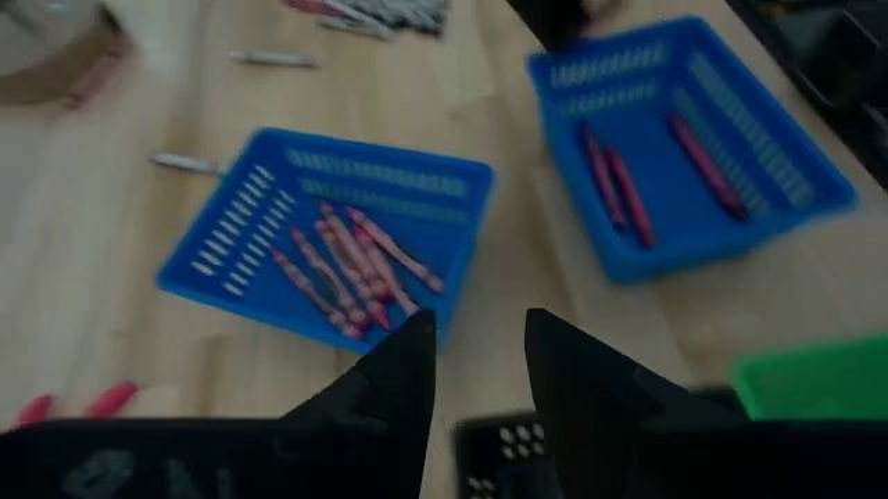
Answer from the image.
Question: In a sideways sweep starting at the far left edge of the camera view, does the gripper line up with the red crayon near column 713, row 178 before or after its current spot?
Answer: after

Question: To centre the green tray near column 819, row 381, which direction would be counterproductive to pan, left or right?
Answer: left

